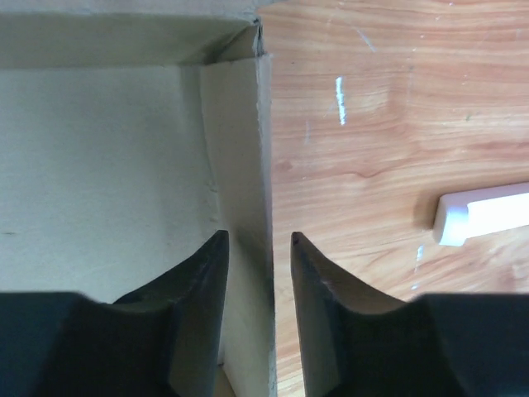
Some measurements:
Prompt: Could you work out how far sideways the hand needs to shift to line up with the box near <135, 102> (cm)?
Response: 4.9cm left.

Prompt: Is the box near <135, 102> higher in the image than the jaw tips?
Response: Yes.

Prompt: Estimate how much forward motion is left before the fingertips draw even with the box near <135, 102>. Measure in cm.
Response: 3.9cm.

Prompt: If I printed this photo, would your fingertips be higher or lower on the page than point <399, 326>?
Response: Higher.

